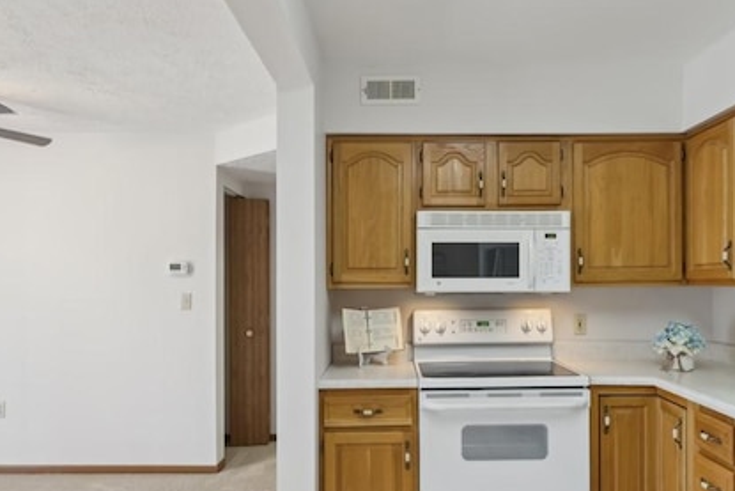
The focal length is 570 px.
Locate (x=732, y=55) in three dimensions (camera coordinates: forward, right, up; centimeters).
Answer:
(240, 162, 84)

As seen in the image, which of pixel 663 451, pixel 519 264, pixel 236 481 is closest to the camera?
pixel 663 451

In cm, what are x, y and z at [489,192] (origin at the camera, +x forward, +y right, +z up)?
(291, 64, 27)

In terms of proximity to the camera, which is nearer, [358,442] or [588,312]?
[358,442]

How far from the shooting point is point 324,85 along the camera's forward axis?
2.97 m

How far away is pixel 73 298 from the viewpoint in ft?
14.0

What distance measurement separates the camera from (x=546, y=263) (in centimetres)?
280

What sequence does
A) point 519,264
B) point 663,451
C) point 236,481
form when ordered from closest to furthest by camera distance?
1. point 663,451
2. point 519,264
3. point 236,481

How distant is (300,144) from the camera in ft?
8.32

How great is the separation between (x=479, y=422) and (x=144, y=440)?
8.95 ft

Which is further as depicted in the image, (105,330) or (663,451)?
(105,330)

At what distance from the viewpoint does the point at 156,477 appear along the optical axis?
4.04 metres

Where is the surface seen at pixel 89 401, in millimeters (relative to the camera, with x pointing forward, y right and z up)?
(4226, -1939, -1110)

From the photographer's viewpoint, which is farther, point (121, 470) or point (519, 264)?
point (121, 470)

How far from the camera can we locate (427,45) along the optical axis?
273 centimetres

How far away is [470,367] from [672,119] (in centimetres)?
167

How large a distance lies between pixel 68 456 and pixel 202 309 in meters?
1.40

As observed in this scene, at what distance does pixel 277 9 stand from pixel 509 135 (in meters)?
1.51

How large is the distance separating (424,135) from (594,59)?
3.14 feet

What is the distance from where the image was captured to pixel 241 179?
4.87 m

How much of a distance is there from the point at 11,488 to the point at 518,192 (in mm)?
3788

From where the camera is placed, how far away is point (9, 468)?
4.26 m

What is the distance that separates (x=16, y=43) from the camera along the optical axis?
2.75m
